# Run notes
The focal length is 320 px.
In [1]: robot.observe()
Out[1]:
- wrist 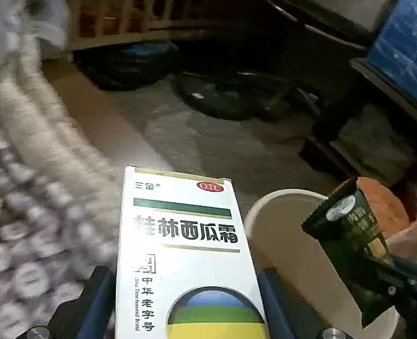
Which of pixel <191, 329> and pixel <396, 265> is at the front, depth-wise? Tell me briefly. Closer: pixel <191, 329>
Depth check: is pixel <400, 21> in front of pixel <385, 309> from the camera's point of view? No.
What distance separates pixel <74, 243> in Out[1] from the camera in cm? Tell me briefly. Looks like 21.3 cm.
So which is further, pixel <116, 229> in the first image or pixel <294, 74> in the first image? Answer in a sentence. Pixel <294, 74> in the first image sits farther back.
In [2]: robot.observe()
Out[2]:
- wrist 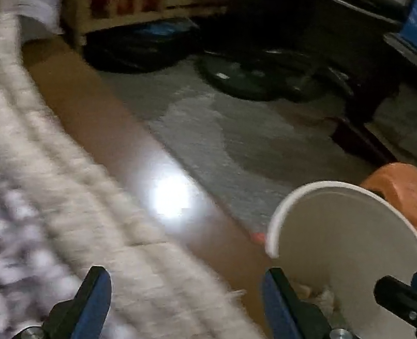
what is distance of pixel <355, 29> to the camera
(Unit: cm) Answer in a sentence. It's about 112.9 cm away.
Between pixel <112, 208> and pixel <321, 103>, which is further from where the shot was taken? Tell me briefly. Pixel <321, 103>.
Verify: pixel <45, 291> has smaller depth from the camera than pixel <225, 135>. Yes.
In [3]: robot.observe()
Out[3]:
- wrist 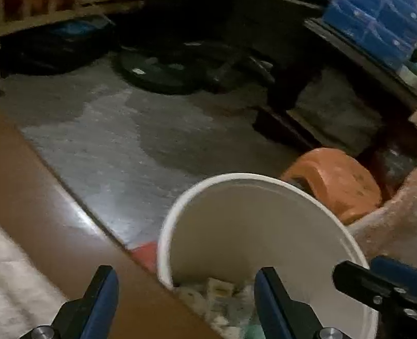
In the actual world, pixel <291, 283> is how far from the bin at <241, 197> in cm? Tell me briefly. Estimated: 16.9 cm.
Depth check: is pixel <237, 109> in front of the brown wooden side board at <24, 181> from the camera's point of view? No.
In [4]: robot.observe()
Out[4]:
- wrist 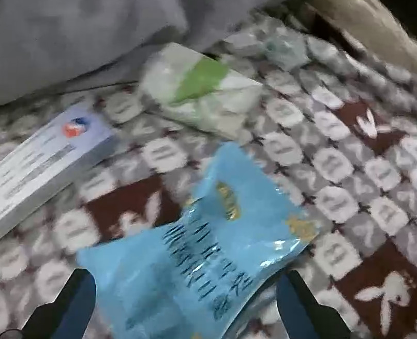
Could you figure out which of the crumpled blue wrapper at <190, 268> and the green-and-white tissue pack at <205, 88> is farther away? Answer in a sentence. The green-and-white tissue pack is more distant.
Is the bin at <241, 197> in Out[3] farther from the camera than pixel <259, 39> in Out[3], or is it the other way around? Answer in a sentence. Pixel <259, 39> in Out[3] lies farther out.
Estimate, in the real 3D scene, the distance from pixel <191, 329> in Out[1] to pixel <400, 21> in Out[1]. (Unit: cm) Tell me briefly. Close to 107.2 cm.
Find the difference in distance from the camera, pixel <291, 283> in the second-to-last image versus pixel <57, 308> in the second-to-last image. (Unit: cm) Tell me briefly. Looks like 32.6 cm.
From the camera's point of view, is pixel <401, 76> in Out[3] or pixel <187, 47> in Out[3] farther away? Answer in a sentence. I'd go with pixel <187, 47> in Out[3].
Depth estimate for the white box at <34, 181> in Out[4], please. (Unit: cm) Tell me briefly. Somewhere near 17.5 cm.
